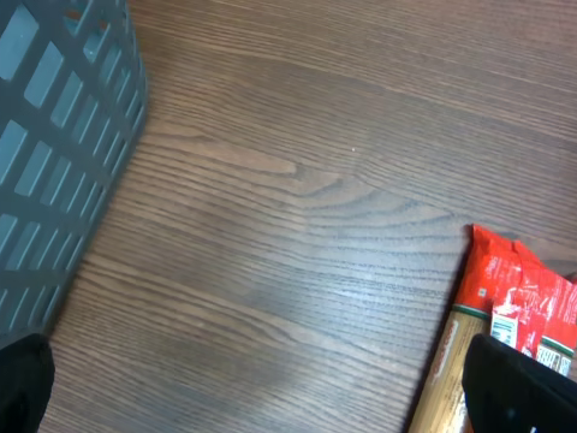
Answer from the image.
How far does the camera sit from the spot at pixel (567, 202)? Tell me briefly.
The spot at pixel (567, 202) appears at a camera distance of 0.337 m.
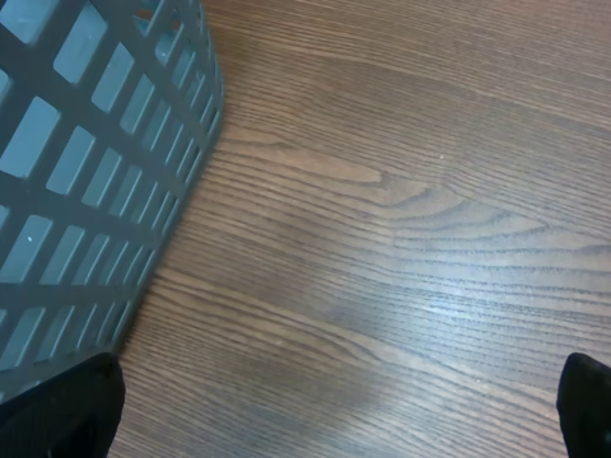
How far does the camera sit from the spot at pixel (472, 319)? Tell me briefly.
The spot at pixel (472, 319) appears at a camera distance of 0.293 m.
